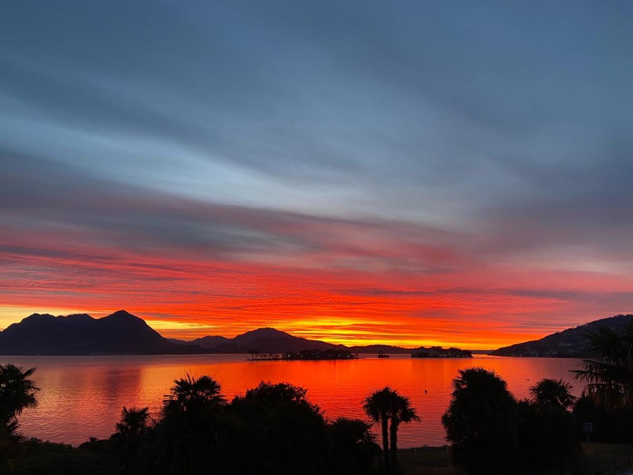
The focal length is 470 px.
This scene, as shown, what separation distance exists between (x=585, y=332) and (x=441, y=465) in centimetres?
3721

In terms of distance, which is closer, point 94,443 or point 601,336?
point 601,336

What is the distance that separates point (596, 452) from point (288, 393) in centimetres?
3238

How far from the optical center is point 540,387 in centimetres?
5847

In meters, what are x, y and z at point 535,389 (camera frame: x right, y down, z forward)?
(28.20, 19.63, 60.38)

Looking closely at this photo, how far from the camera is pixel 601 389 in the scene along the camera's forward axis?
909 inches

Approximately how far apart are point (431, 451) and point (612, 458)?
23463mm

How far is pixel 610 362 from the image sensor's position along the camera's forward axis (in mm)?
23047

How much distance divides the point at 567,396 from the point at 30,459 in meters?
61.0

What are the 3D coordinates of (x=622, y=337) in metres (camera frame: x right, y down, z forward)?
(14.97, 4.89, 22.92)

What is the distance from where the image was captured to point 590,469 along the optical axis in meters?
42.7

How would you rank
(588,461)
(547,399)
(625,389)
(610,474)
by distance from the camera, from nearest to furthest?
(625,389) → (610,474) → (588,461) → (547,399)

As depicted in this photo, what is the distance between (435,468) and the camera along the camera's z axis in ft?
174

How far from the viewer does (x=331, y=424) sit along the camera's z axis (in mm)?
47906

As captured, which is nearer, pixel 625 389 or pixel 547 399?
pixel 625 389

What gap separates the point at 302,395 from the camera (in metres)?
54.3

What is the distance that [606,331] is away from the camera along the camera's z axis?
2312 cm

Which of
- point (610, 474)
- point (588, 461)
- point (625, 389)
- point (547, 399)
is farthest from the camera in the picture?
point (547, 399)

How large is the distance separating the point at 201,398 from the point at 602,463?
39389 millimetres

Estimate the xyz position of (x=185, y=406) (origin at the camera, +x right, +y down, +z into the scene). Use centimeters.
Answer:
(-803, 1037, 2880)

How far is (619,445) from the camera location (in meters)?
55.6

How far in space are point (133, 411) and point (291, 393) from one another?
17487mm
